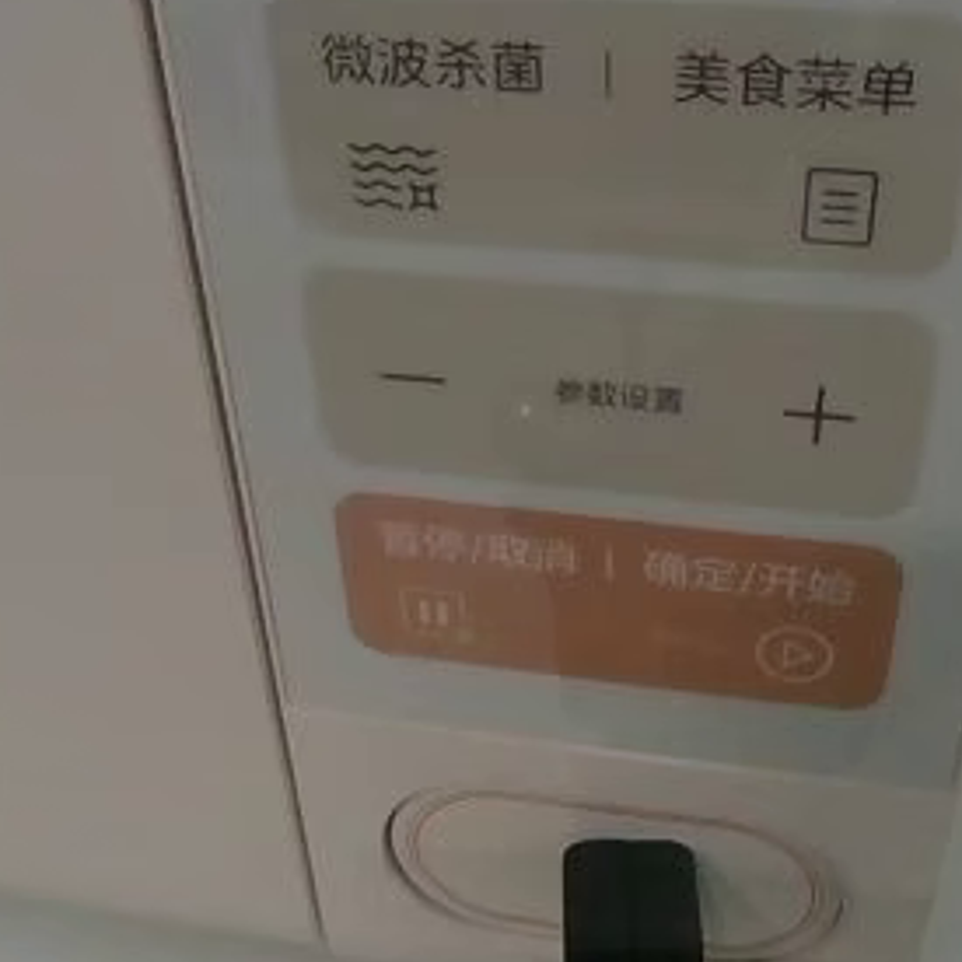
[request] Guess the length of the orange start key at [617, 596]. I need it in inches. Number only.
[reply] 2.3
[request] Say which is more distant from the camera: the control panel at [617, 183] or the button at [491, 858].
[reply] button
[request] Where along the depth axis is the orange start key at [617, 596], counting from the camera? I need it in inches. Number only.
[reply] 5.7
